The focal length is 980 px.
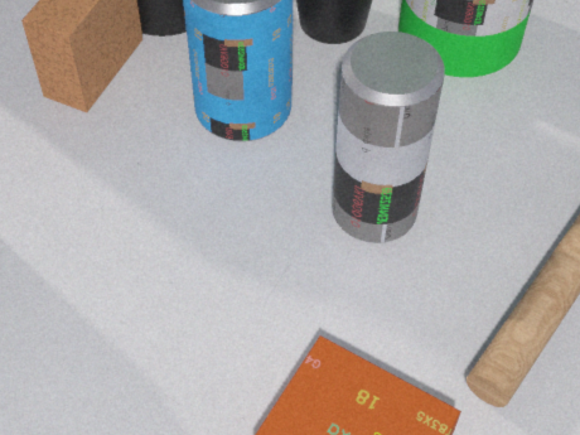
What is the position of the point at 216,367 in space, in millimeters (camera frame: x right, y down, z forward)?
(-42, 85, 557)

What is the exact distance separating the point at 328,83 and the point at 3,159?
0.743ft

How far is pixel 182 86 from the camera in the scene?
2.224ft

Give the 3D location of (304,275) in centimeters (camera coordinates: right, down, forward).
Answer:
(0.9, 3.5, 59.2)

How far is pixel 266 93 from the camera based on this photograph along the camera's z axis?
61.3cm

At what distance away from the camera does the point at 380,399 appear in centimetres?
51.7

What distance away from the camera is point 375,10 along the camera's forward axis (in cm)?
72.1

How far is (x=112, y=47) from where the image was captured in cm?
66.3

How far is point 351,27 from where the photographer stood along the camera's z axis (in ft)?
2.258

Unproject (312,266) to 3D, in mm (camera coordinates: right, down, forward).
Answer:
(13, 30, 595)

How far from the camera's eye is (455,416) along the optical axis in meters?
0.512

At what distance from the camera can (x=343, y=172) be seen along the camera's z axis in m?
0.562

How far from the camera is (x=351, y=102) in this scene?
51.2 cm
